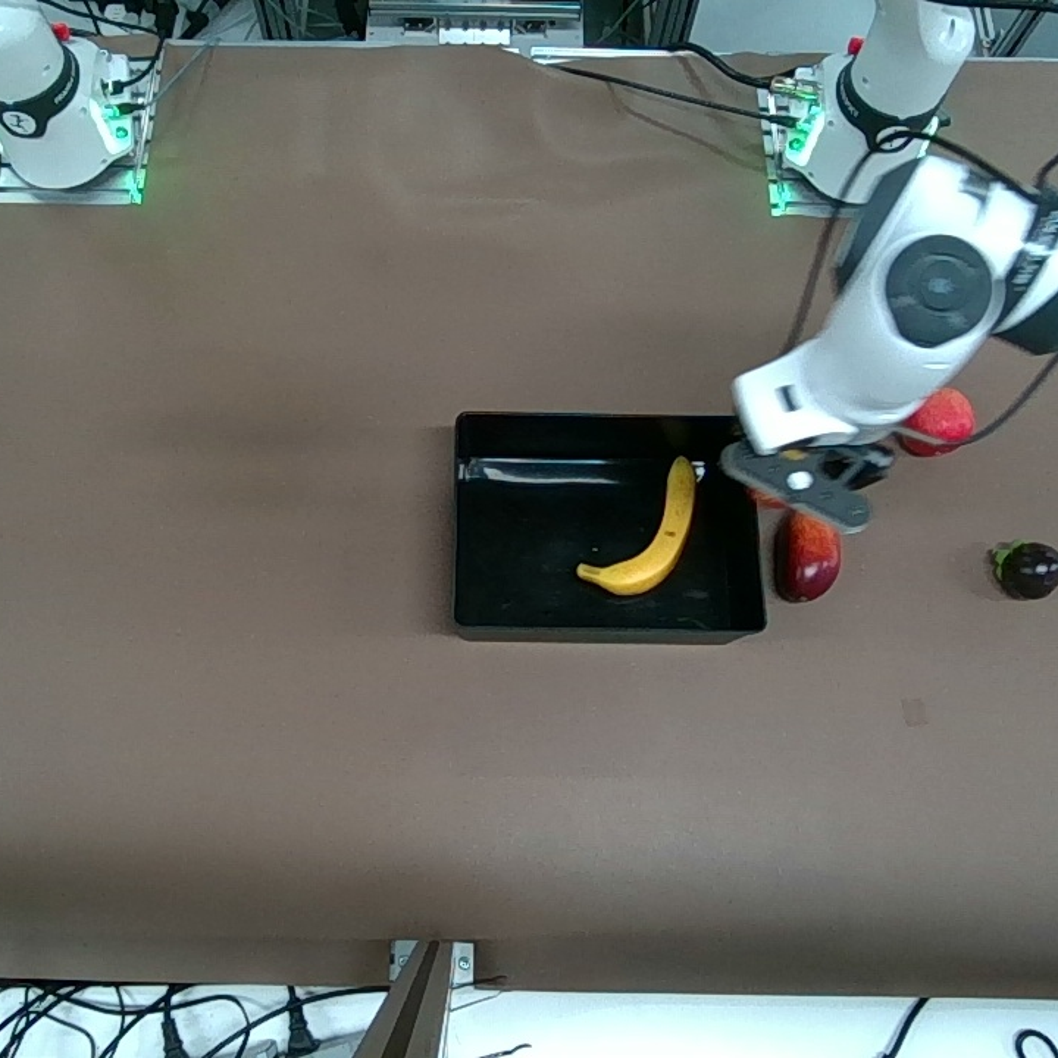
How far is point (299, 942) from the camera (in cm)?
96.9
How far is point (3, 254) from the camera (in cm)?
123.6
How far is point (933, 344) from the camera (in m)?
0.59
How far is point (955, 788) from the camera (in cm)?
102.3
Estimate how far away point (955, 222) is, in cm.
60.4
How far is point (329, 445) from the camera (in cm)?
114.8
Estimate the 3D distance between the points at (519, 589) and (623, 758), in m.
0.22
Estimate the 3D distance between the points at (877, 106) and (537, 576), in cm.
68.2
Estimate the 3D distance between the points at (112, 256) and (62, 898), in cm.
77.5
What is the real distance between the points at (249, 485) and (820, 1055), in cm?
85.3
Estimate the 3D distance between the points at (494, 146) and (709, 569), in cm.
63.1
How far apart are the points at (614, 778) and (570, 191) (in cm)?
74.8
